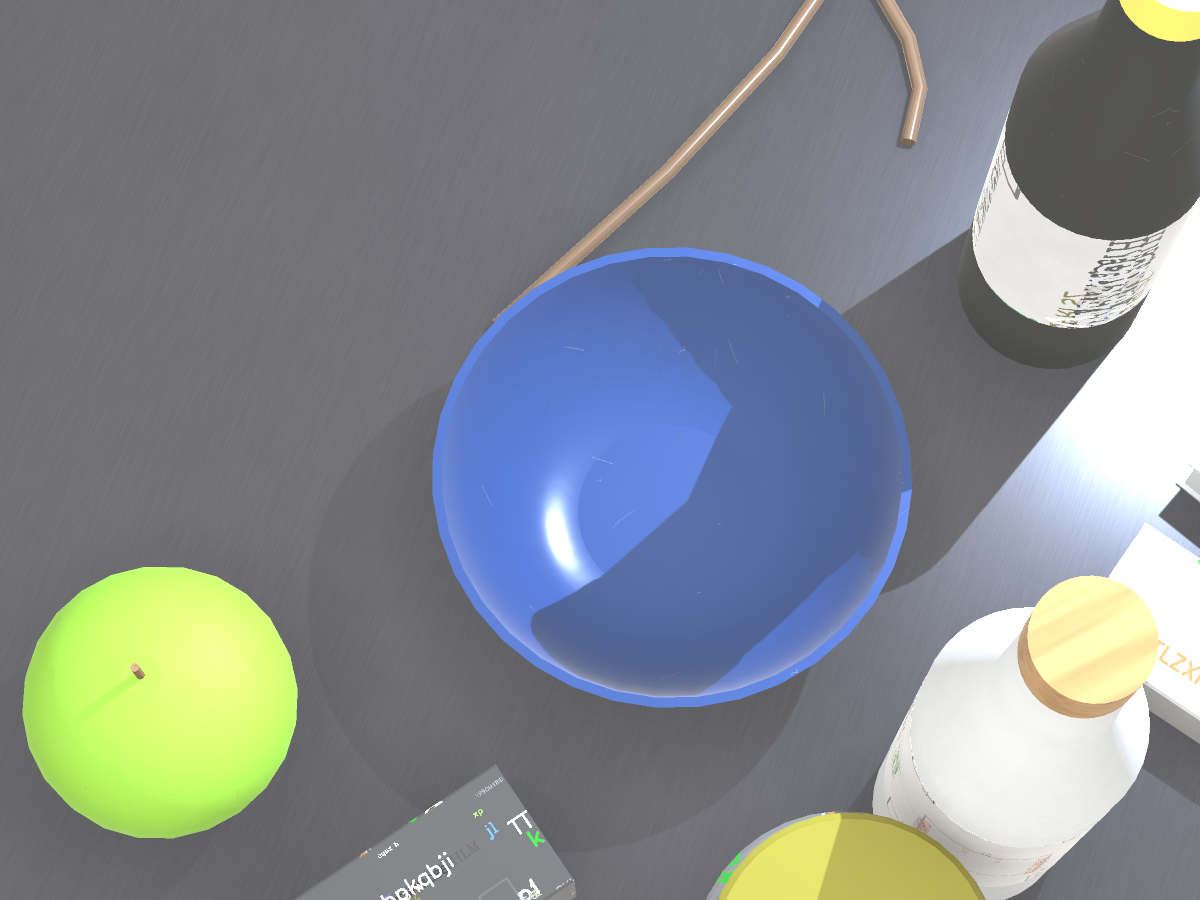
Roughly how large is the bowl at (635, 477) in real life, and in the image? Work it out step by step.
Real size ~ 14.4 cm
Opposite edges: (433, 477), (911, 477)
Size in the image = 911 - 433 = 478 px
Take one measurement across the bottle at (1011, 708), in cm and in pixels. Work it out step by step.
Real size ~ 5.9 cm
Opposite edges: (939, 653), (1124, 794)
Size in the image = sqrt((1124 - 939)**2 + (794 - 653)**2) = 233 px
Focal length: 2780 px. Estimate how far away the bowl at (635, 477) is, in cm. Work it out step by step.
Distance from the camera = focal length * real size / size in the image = 2780 * 14.4 / 478 = 83.7 cm
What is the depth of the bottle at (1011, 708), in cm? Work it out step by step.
Distance from the camera = focal length * real size / size in the image = 2780 * 5.9 / 233 = 70.4 cm
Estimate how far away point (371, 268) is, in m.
0.908
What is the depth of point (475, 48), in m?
0.930
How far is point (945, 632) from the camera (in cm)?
87.1
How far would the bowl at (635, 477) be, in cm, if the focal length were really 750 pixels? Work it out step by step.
Distance from the camera = focal length * real size / size in the image = 750 * 14.4 / 478 = 22.6 cm
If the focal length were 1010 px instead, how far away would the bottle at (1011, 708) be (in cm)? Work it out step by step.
Distance from the camera = focal length * real size / size in the image = 1010 * 5.9 / 233 = 25.6 cm
